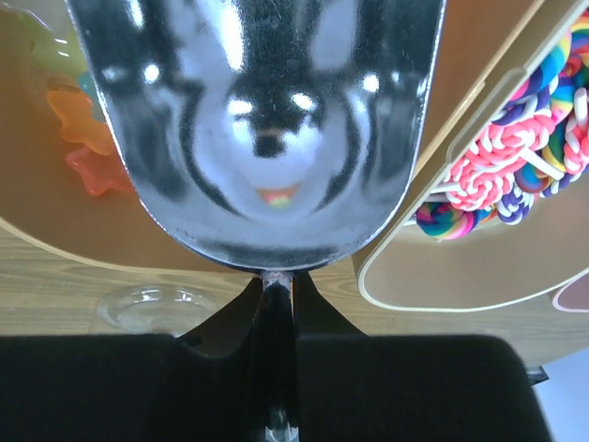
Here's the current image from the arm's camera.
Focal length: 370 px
(1) Tell me which of the surface at x=551, y=424 and the surface at x=442, y=90 is more distant from the lens.
Solution: The surface at x=551, y=424 is deeper.
(2) The surface at x=383, y=172 closer than 5 cm to the lens?
Solution: nope
(3) What's the distance to the surface at x=271, y=250 from the camera position, in centimetres?
Solution: I'd estimate 8.9 cm.
(4) the depth at the surface at x=77, y=150, in centimetres?
Solution: It's roughly 11.2 cm from the lens.
(5) How far is it from the surface at x=271, y=250 over to the surface at x=28, y=183, in centimetres?
Solution: I get 6.7 cm.
(6) In this picture, how far from the camera is the surface at x=28, y=183, in centimetres?
Solution: 9.7 cm.
(7) Estimate how far from the lens the surface at x=445, y=191 is. Report lengths in centimetres.
Solution: About 13.3 cm.
